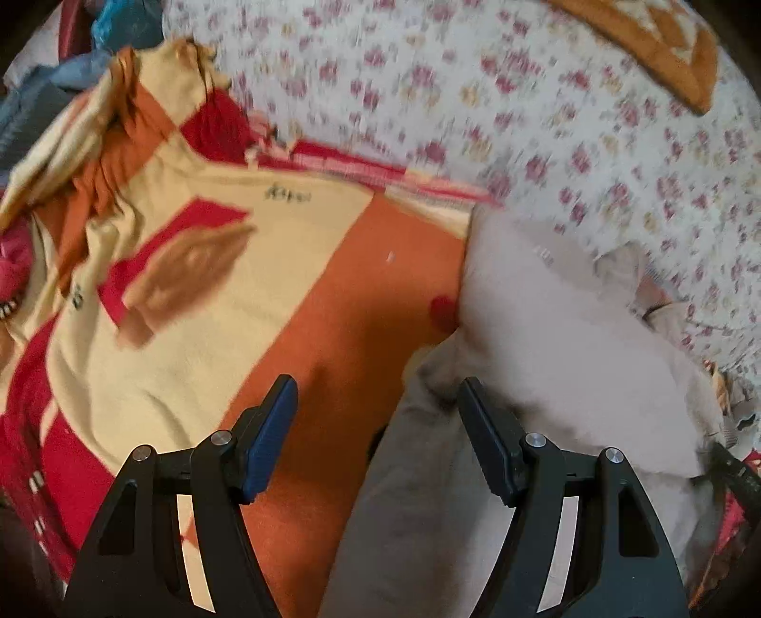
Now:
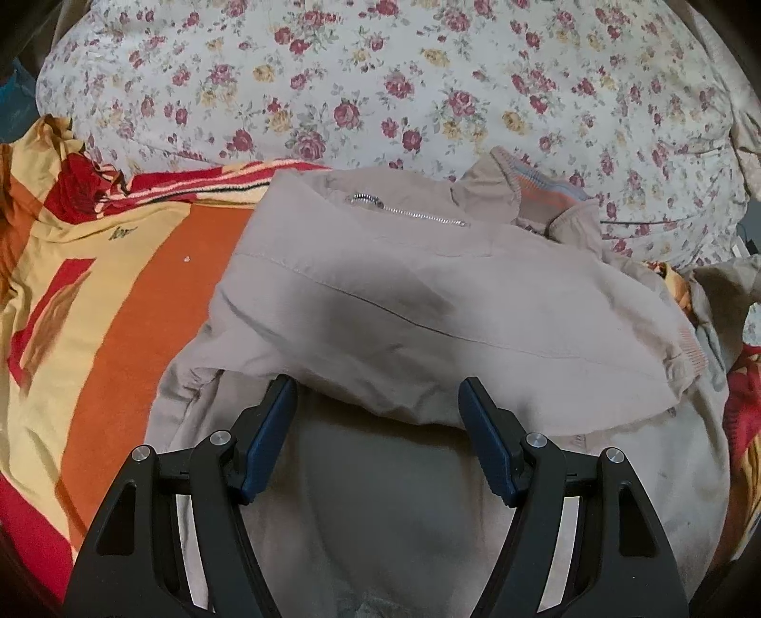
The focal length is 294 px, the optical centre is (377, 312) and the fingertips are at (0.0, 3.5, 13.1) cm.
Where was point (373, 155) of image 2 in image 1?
[546, 214]
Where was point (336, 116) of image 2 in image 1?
[528, 167]
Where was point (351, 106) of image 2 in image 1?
[541, 164]
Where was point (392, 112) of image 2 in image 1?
[571, 182]
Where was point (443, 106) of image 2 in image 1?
[607, 191]
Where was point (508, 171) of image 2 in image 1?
[639, 265]
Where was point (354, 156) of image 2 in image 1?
[531, 208]
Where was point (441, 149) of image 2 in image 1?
[595, 227]
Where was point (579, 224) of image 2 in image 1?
[670, 319]
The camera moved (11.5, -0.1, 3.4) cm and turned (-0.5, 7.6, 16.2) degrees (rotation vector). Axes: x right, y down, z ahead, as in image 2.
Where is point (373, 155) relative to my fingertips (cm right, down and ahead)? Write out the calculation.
In image 1: (546, 214)
Lens distortion: too large to triangulate
Depth ≈ 25.6 cm
Right of the camera ≈ -0.4 cm
Down from the camera ≈ -15.2 cm
Offset = (right, down, depth) - fingertips = (-0.4, -15.2, 25.6) - (0.0, 3.5, 13.1) = (-0.4, -18.7, 12.5) cm
Between the fingers? no
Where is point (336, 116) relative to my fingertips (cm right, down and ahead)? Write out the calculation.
In image 1: (528, 167)
Lens distortion: too large to triangulate
Depth ≈ 23.6 cm
Right of the camera ≈ -3.9 cm
Down from the camera ≈ -18.9 cm
Offset = (right, down, depth) - fingertips = (-3.9, -18.9, 23.6) - (0.0, 3.5, 13.1) = (-3.9, -22.4, 10.5) cm
Between the fingers? no
